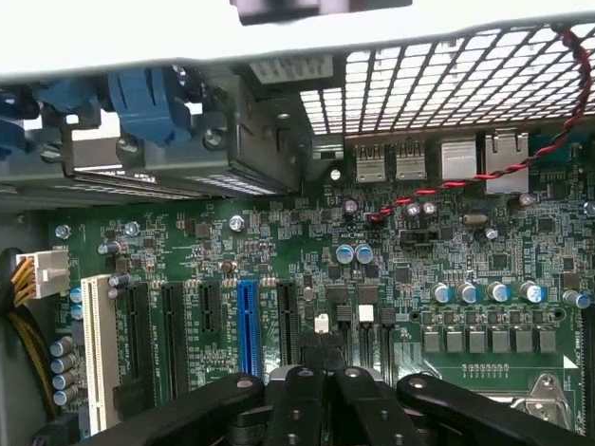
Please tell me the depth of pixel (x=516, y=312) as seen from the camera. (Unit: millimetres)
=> 178 millimetres
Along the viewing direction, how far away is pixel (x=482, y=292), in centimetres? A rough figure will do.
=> 18 centimetres
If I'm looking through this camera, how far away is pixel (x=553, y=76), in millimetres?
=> 98 millimetres
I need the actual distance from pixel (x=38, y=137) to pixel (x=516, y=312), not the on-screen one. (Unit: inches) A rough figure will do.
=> 8 inches
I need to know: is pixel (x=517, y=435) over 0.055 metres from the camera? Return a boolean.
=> True
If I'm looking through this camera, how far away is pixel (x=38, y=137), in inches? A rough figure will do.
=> 3 inches
